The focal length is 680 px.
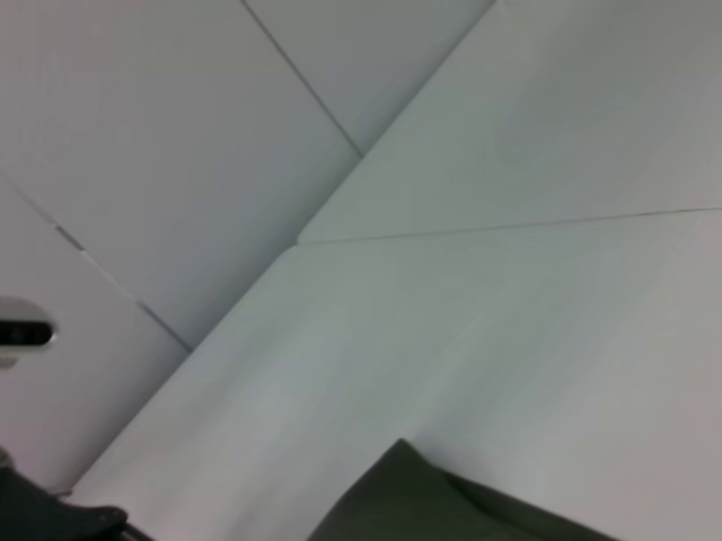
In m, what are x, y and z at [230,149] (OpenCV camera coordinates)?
(-0.202, -0.184, 1.011)

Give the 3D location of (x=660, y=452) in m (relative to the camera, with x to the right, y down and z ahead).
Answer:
(0.156, 0.095, 0.367)

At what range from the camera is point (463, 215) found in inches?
28.41

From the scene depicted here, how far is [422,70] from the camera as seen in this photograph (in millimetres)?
1184

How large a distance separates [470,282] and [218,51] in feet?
1.917

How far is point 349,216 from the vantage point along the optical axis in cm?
94.0

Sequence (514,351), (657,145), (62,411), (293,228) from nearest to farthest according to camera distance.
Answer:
1. (514,351)
2. (657,145)
3. (62,411)
4. (293,228)

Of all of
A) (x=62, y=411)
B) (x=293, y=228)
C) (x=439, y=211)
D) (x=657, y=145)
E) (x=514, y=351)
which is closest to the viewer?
(x=514, y=351)

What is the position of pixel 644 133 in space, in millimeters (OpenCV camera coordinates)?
(247, -125, 615)

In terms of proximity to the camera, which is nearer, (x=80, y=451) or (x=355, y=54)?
(x=80, y=451)

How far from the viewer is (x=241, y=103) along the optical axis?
39.90 inches

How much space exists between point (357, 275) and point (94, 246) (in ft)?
1.255

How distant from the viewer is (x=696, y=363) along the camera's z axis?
0.396 metres

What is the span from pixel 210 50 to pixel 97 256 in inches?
13.05

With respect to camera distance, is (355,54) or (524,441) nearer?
(524,441)

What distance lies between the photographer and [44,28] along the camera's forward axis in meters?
0.864

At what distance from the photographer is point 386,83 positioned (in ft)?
3.769

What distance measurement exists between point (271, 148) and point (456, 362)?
61.0 cm

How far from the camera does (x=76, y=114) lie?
2.934 feet

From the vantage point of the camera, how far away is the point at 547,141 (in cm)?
72.6

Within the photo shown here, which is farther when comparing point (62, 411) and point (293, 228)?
point (293, 228)

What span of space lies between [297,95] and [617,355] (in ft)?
2.480

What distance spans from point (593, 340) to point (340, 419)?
22.7 cm
